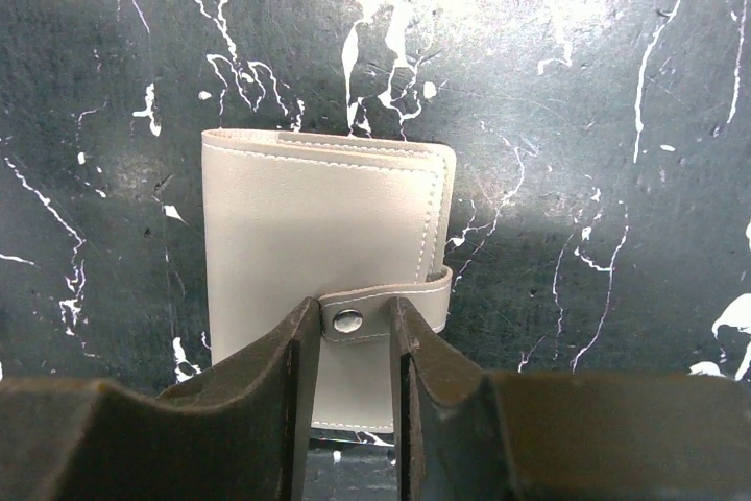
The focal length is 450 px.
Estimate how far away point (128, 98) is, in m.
0.147
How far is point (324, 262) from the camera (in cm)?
14.5
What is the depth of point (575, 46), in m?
0.136
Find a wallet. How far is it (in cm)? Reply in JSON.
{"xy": [329, 204], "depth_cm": 13.8}
